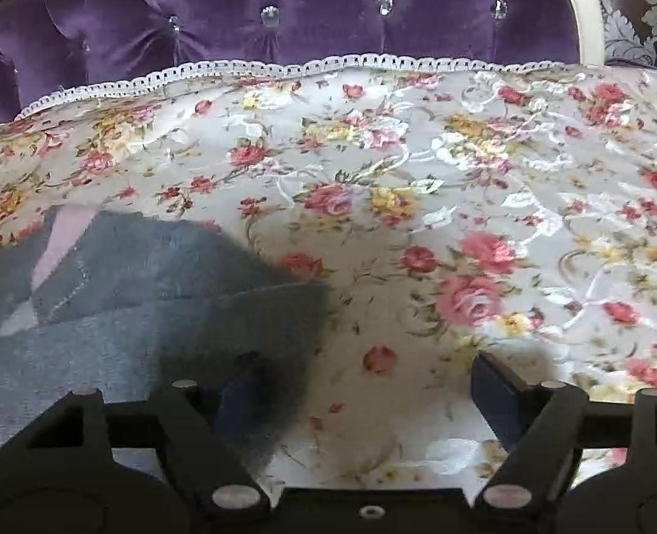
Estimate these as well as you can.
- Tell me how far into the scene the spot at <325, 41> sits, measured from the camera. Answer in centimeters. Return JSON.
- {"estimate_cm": 36.1}
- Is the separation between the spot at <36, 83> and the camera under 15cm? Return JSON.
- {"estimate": false}
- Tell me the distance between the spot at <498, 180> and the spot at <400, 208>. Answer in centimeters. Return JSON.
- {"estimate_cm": 5.9}
